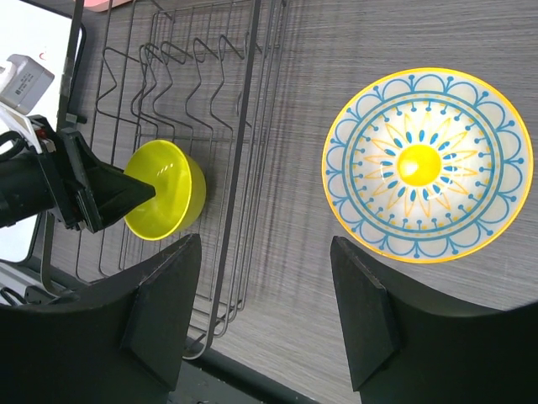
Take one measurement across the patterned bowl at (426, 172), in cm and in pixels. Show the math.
True size ≈ 12.0 cm
Opposite edges: (427, 68), (427, 262)
Size in the image = 262 - 68 = 194 px
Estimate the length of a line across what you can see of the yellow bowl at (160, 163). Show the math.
True size ≈ 10.8 cm
Opposite edges: (164, 140), (166, 236)
Size in the image = √((166 - 164)² + (236 - 140)²) = 96 px
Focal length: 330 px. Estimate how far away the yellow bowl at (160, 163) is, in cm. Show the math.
Depth = focal length × true size / size in the image = 330 × 10.8 / 96 = 37.1 cm
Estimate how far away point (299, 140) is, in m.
0.371
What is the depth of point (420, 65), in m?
0.317
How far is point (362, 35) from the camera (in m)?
0.343
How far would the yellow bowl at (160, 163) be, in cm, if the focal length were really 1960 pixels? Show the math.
Depth = focal length × true size / size in the image = 1960 × 10.8 / 96 = 220.5 cm
